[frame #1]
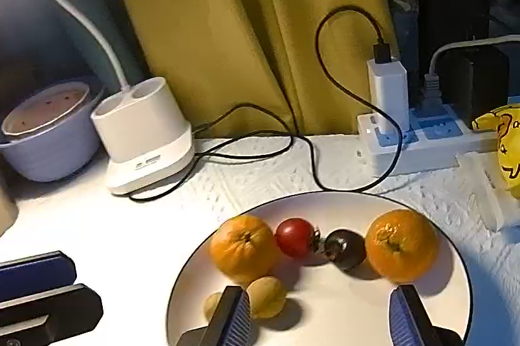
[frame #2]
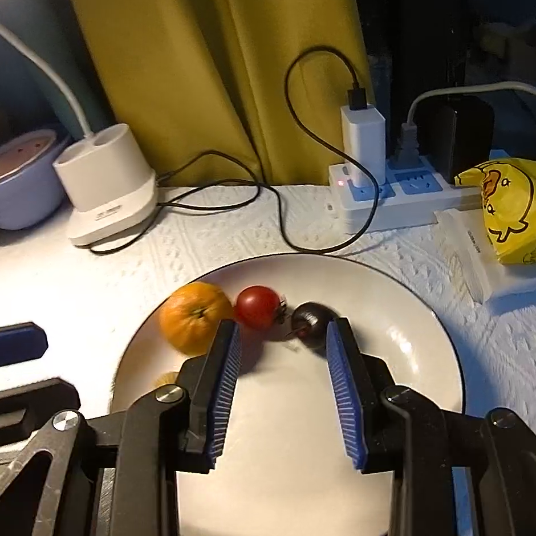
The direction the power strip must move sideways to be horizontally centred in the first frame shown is left.
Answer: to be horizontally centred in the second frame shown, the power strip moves left.
